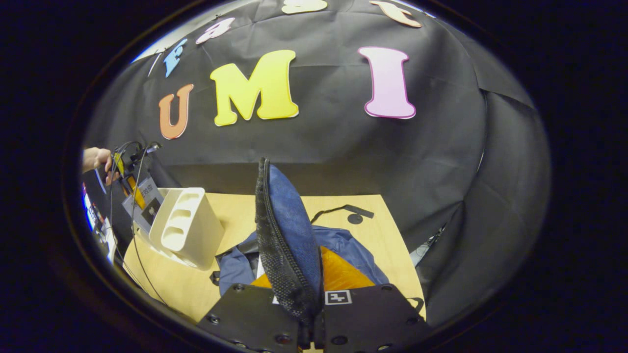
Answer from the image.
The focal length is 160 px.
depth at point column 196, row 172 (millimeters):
624
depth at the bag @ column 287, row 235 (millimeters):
86
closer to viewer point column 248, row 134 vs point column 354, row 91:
point column 354, row 91
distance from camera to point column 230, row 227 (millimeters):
534
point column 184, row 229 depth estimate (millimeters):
297
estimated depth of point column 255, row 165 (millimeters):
607
